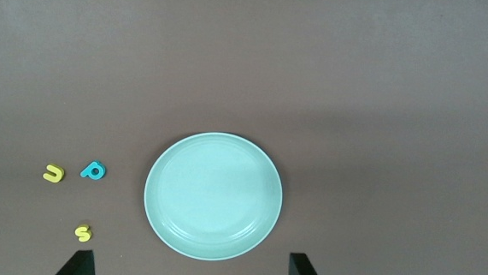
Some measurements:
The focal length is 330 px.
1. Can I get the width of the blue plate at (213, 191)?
19.6cm.
